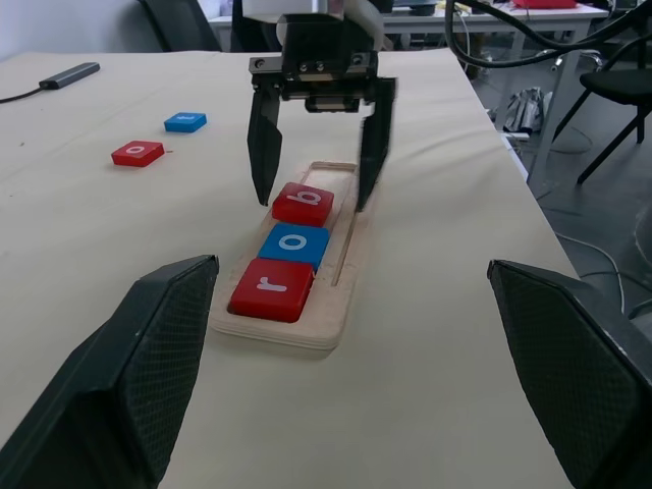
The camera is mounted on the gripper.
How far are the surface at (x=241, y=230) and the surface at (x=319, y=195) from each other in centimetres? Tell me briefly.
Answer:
It's about 5.8cm.
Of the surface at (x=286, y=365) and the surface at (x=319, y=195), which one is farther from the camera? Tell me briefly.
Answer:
I'd go with the surface at (x=319, y=195).
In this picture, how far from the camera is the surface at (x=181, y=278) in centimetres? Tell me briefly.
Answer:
The surface at (x=181, y=278) sits about 7.9cm away.
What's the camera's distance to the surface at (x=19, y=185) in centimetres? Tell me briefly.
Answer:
The surface at (x=19, y=185) sits about 34.3cm away.
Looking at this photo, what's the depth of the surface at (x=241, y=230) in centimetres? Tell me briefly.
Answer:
I'd estimate 26.5cm.
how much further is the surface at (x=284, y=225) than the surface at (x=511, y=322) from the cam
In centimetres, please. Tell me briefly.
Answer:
15.5cm, approximately.
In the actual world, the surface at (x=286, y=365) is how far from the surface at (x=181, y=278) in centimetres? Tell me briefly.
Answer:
11.2cm or so.
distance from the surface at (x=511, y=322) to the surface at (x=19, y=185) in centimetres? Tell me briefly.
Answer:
It's about 40.2cm.
